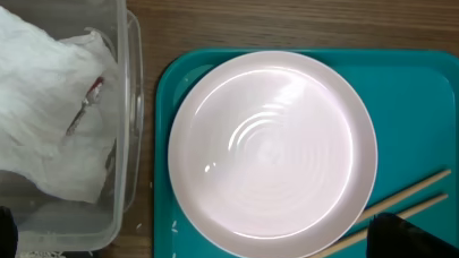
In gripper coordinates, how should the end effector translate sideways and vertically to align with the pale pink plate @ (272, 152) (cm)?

7.3 centimeters right / 12.4 centimeters down

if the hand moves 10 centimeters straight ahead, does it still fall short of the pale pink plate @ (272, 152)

yes

